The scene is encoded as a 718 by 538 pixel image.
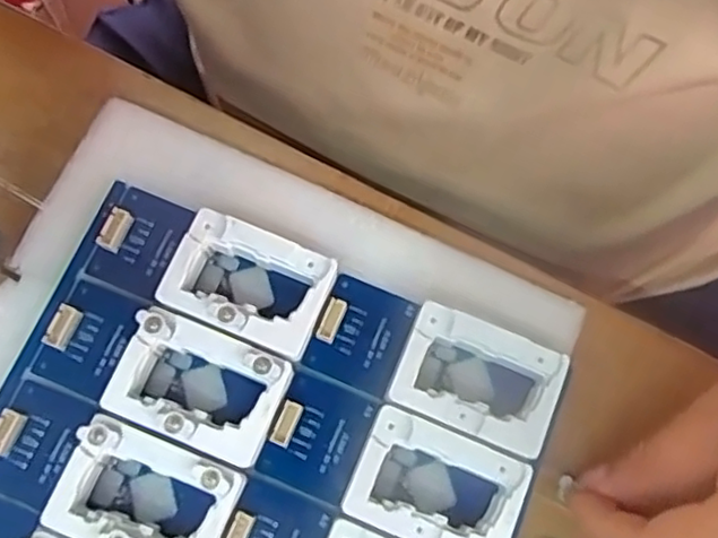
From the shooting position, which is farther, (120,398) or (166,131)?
(166,131)

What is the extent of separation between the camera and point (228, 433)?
245mm

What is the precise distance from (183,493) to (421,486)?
8.5 cm

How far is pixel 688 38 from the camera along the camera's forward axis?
22.7cm

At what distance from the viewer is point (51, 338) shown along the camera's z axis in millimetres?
261

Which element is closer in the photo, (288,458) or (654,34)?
(654,34)

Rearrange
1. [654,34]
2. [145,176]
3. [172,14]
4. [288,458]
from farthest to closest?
[172,14]
[145,176]
[288,458]
[654,34]

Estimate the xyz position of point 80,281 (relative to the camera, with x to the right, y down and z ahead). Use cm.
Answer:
(-10.6, 0.5, 27.4)

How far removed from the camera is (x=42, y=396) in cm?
26.1

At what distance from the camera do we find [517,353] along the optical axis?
258 mm

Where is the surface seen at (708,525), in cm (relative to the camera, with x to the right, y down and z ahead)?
(10.1, 7.4, 20.7)

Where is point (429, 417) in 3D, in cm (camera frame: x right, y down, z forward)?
(2.5, 5.2, 25.1)

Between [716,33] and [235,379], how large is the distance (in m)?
0.198

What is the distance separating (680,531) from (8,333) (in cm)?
24.0

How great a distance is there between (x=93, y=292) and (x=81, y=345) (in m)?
0.021

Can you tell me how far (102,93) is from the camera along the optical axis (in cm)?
30.4

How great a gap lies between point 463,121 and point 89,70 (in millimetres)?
160

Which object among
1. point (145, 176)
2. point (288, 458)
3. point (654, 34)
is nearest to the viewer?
point (654, 34)

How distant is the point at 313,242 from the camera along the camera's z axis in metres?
0.292

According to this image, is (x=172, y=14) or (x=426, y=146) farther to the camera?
(x=172, y=14)

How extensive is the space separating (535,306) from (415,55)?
4.24 inches

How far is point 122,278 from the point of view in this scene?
27.4 centimetres

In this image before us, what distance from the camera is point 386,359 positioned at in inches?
10.65
